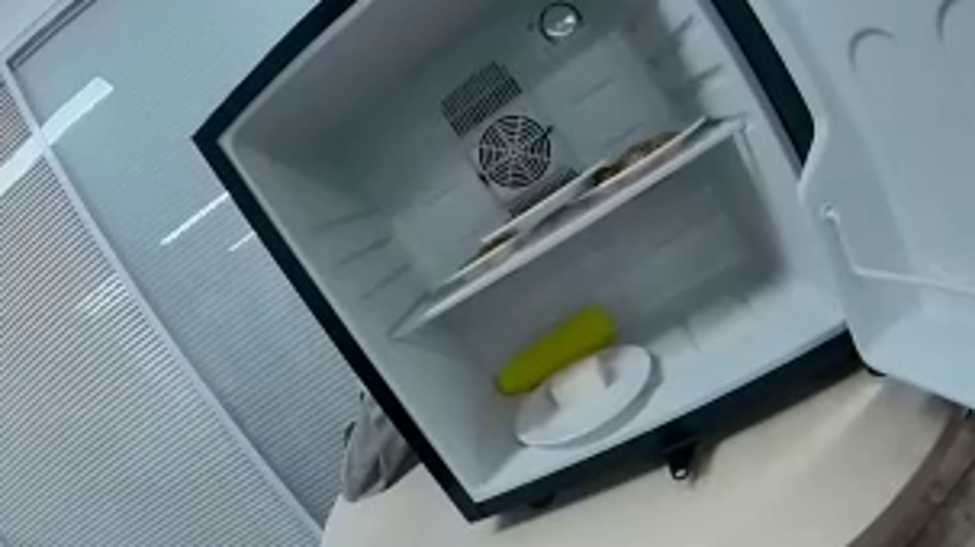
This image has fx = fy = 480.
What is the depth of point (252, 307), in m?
1.43
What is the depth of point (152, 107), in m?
1.33
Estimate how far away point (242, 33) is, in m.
1.32
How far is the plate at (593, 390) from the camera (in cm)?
47.1
